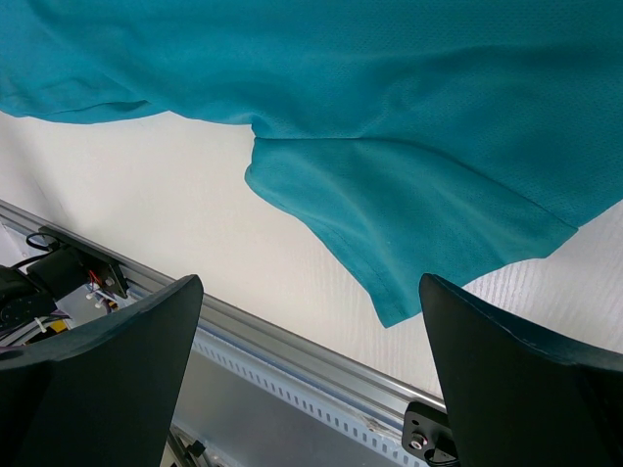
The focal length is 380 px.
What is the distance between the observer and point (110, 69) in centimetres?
27.8

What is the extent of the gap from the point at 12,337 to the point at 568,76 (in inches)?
37.65

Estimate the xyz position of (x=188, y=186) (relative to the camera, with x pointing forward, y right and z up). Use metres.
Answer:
(0.331, -0.106, 0.041)

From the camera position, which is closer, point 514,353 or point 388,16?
point 514,353

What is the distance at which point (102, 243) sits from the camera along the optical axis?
19.98 inches

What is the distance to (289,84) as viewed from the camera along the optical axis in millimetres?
213

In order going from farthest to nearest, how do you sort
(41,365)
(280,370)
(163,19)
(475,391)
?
(280,370) → (163,19) → (475,391) → (41,365)

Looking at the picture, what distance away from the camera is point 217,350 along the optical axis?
472 millimetres

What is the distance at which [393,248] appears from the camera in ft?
0.740

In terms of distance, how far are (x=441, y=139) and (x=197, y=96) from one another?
0.155 metres

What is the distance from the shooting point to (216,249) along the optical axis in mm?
358

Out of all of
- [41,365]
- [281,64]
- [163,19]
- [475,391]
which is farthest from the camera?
[163,19]

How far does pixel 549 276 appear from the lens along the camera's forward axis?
19.6 centimetres

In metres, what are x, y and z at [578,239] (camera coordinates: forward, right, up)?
(0.179, 0.126, -0.003)

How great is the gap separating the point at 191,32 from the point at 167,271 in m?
0.285

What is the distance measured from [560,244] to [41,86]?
44.8 cm

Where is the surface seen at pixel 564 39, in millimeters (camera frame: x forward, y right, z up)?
(141, 94, 72)

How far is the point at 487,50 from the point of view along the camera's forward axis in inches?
6.13

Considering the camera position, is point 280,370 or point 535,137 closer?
point 535,137

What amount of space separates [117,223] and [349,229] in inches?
13.00

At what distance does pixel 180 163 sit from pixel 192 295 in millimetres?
209

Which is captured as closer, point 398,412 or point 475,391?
point 475,391

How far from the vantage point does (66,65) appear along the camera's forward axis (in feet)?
1.072
